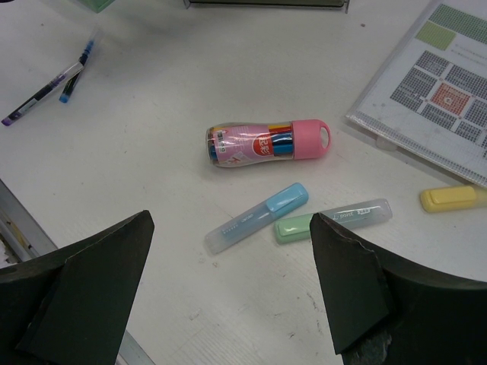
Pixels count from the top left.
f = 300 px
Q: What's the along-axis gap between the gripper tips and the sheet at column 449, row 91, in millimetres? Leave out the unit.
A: 213
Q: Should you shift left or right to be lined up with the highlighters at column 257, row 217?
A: right
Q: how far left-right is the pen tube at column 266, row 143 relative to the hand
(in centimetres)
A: right by 2.9
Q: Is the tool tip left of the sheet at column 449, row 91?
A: yes
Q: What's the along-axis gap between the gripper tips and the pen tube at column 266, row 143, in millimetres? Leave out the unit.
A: 153
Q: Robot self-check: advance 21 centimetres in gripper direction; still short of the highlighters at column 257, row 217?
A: no
